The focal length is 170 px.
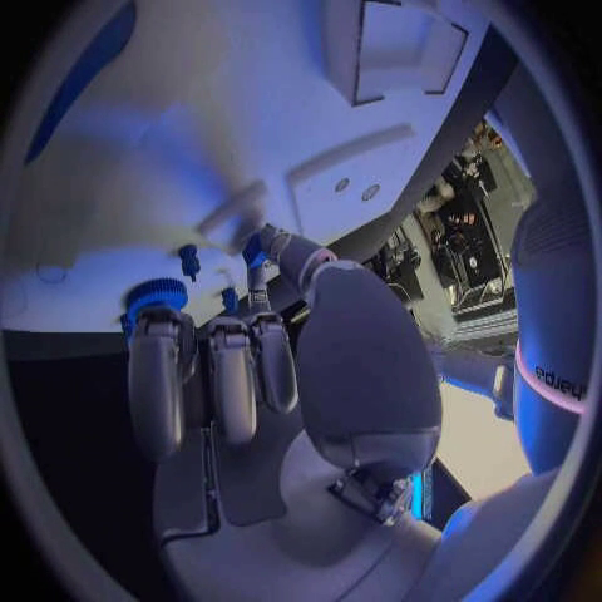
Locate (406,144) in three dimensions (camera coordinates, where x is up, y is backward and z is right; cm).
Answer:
(10.7, -10.2, 9.4)

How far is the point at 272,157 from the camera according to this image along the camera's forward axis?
84 millimetres

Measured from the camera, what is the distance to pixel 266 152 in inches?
3.13

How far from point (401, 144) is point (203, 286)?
0.225 meters

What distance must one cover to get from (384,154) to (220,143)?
12.0 centimetres

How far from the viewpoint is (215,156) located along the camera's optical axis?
0.066 metres

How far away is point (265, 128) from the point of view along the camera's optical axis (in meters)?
0.067

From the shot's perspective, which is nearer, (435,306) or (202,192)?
(202,192)

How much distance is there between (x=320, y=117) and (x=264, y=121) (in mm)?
32

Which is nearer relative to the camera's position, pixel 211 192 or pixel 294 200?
pixel 211 192

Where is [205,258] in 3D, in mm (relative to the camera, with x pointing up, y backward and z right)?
(30, -134, -81)

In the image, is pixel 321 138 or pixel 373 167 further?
pixel 373 167

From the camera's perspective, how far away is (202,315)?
9.93 inches

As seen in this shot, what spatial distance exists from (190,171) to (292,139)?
57mm

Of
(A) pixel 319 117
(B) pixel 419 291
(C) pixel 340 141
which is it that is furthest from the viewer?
(B) pixel 419 291

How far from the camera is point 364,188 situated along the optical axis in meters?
0.140

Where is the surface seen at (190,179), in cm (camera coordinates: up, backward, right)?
(5.1, -6.9, -5.5)

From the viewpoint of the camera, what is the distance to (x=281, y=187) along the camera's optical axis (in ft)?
0.357

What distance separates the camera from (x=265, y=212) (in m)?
0.115

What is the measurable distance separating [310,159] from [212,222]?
0.073m

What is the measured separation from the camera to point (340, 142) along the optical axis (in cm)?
9.2

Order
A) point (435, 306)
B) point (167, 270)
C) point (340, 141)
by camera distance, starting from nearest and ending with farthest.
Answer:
1. point (340, 141)
2. point (167, 270)
3. point (435, 306)
